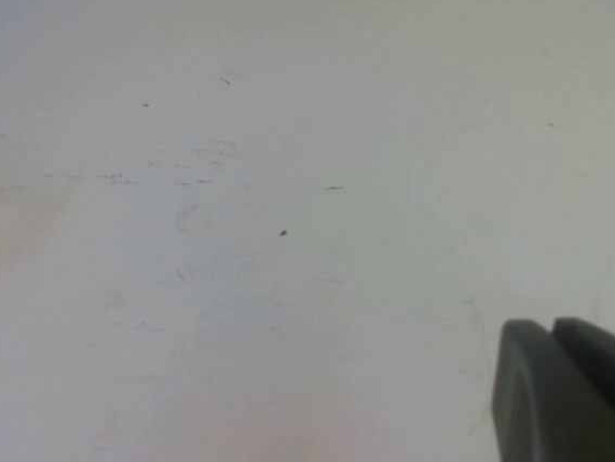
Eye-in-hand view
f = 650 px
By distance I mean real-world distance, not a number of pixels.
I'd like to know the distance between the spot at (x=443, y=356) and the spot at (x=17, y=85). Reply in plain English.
It's about 38.9 centimeters.

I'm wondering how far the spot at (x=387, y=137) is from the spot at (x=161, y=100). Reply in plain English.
Somewhere around 16.8 centimeters.

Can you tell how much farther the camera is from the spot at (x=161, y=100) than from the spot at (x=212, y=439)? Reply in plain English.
21.0 centimeters.

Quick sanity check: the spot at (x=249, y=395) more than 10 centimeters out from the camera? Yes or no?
yes

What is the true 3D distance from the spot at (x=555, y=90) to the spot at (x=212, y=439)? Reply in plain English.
Close to 32.6 centimeters.

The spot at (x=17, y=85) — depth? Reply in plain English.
Close to 50.2 centimeters.

